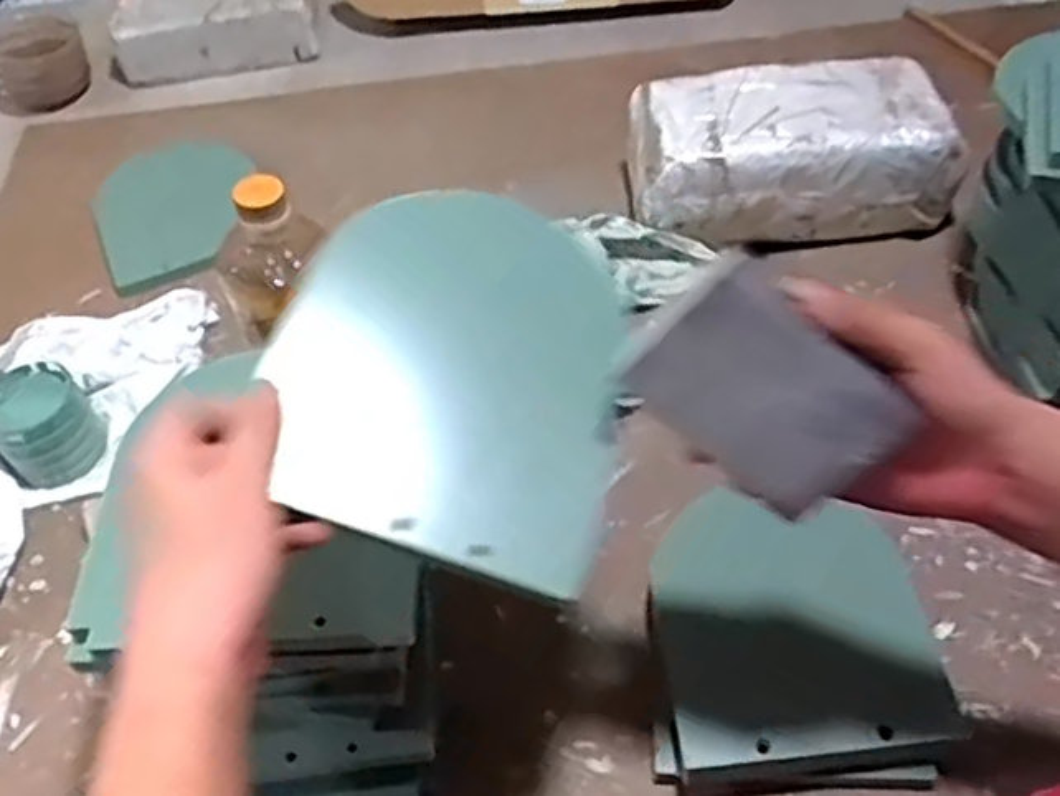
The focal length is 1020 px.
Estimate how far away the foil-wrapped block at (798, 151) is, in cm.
75.6
